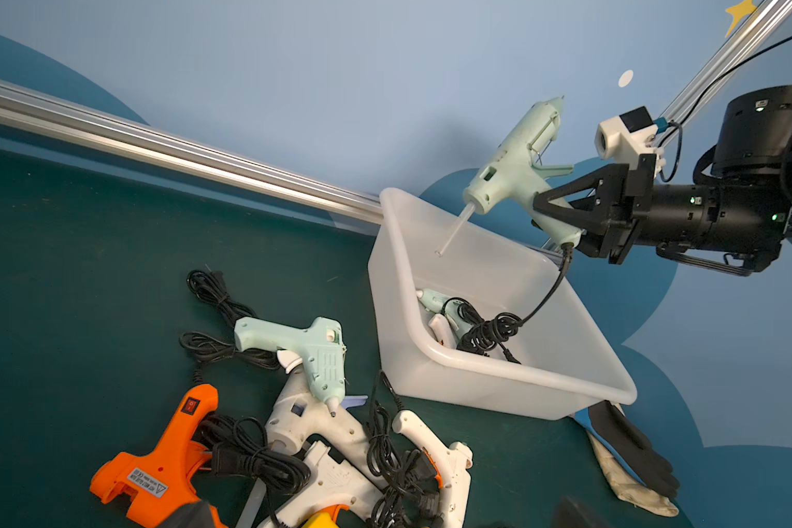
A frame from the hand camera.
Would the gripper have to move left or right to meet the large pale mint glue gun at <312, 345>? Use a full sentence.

Relative to the gripper, the large pale mint glue gun at <312, 345> is on the left.

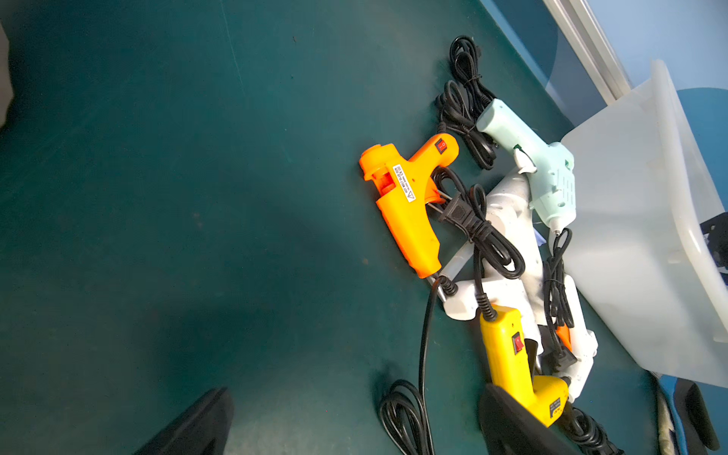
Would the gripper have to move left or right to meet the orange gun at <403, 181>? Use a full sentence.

Relative to the gripper, the orange gun at <403, 181> is on the right.

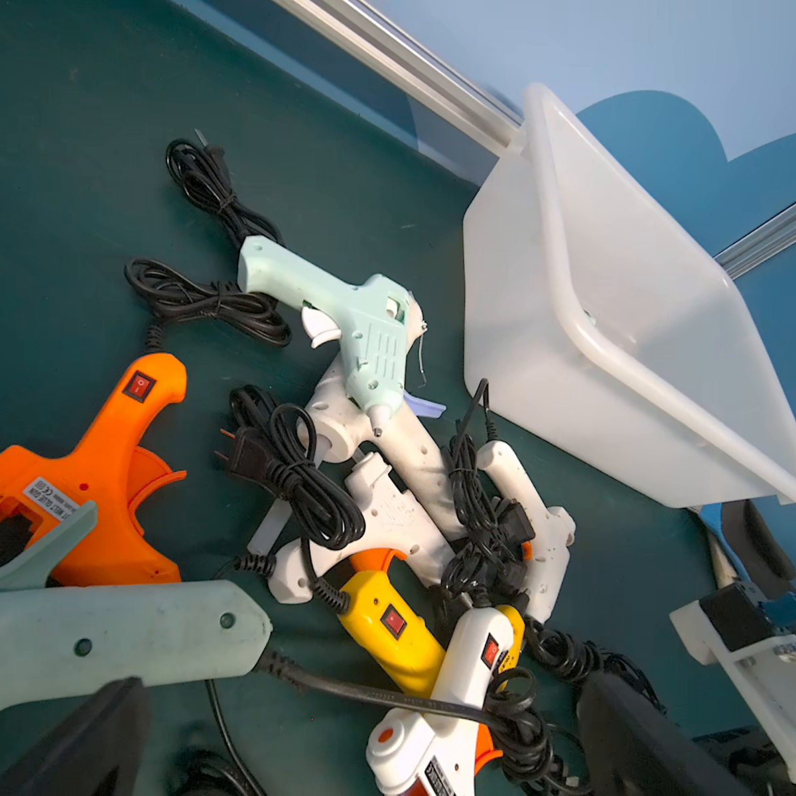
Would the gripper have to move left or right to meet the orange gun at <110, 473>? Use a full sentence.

Relative to the gripper, the orange gun at <110, 473> is on the left.

